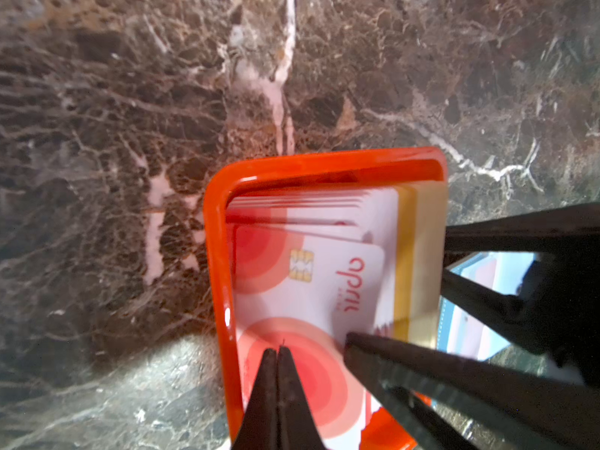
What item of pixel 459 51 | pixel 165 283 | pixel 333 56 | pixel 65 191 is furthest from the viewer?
pixel 459 51

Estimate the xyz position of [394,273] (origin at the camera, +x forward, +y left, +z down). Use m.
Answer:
(0.093, -0.032, 0.016)

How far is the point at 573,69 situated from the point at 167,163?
13.56 inches

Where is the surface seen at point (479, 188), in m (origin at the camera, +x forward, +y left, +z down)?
(0.200, -0.131, -0.025)

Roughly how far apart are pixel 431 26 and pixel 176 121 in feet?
0.483

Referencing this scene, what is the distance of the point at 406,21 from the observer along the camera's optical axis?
0.443ft

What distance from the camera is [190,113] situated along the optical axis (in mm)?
89

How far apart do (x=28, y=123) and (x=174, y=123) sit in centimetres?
4.1

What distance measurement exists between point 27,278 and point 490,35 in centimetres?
26.7

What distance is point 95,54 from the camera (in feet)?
0.234

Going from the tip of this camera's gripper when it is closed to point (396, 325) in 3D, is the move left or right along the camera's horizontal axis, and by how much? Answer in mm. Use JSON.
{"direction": "right", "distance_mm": 46}

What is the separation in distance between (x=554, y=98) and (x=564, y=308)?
0.684ft

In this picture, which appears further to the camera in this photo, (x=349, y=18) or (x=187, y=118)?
(x=349, y=18)

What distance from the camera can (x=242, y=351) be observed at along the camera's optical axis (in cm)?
9.7

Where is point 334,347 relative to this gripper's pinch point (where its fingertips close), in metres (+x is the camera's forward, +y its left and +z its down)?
(-0.004, -0.022, -0.008)

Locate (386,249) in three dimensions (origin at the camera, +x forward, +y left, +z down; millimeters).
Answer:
(88, -28, 8)

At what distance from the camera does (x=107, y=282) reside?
8.4 cm

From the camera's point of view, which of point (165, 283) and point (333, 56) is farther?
point (333, 56)

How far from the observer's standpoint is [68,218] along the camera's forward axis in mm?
75

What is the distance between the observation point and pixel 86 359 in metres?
0.085

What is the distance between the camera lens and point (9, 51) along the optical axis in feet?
0.201

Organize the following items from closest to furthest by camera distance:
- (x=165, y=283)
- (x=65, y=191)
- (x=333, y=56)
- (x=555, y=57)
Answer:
(x=65, y=191), (x=165, y=283), (x=333, y=56), (x=555, y=57)

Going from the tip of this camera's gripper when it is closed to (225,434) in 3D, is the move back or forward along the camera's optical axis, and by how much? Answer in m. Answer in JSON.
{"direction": "forward", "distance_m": 0.027}

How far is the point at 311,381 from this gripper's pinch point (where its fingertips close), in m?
0.016

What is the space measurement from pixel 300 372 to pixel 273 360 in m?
0.016

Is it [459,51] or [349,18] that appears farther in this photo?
[459,51]

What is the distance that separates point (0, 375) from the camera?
2.88 inches
